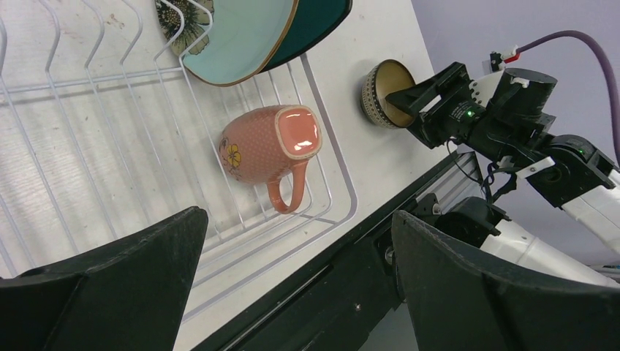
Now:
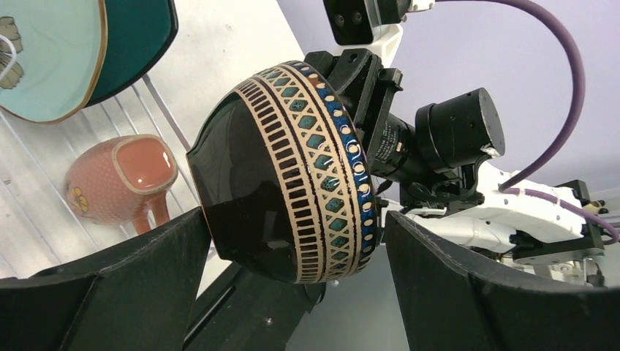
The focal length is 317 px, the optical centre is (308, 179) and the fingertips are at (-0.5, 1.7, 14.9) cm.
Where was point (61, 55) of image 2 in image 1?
[240, 27]
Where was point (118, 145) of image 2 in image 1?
[280, 111]
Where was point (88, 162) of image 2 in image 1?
[249, 123]
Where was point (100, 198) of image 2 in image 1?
[254, 156]
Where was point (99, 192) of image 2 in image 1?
[255, 151]
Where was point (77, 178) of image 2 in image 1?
[237, 136]
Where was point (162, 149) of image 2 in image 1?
[313, 121]
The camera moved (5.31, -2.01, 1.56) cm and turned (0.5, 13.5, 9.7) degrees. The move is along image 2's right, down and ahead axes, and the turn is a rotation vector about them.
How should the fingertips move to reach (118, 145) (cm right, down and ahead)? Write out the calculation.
Same point in image 1: (280, 111)
Lens distortion: small
Without the rotation = (280, 111) rotated by (-0.5, -13.5, -9.7) degrees = (190, 123)
Shift in x = 190 − 118 = 72 px
Pixels from centre = 190 − 308 = -118 px
Depth = (focal length × move right − pixels from centre × move ahead) / shift = (317 × 5.31 − (-118) × 1.56) / 72 = (1683.27 − (-184.08)) / 72 = 1867.35 / 72 = 25.9 cm
Right of the camera = (x − centre x) × depth / focal length = (118 − 308) × 25.9 / 317 = -15.5 cm
Down from the camera = (y − centre y) × depth / focal length = (145 − 179) × 25.9 / 317 = -2.8 cm
From the fingertips = (right, down, depth) − fingertips = (-15.5, -2.8, 25.9) − (-0.5, 1.7, 14.9) = (-15.0, -4.5, 11.0) cm
Between the fingers? no
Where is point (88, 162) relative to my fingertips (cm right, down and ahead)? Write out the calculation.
Same point in image 1: (249, 123)
Lens distortion: small
Without the rotation = (249, 123) rotated by (-0.5, -13.5, -9.7) degrees = (158, 140)
Shift in x = 158 − 88 = 70 px
Pixels from centre = 158 − 308 = -150 px
Depth = (focal length × move right − pixels from centre × move ahead) / shift = (317 × 5.31 − (-150) × 1.56) / 70 = (1683.27 − (-234)) / 70 = 1917.27 / 70 = 27.4 cm
Right of the camera ≈ -19.2 cm
Down from the camera ≈ -1.5 cm
From the fingertips = (right, down, depth) − fingertips = (-19.2, -1.5, 27.4) − (-0.5, 1.7, 14.9) = (-18.7, -3.2, 12.5) cm
Between the fingers? no
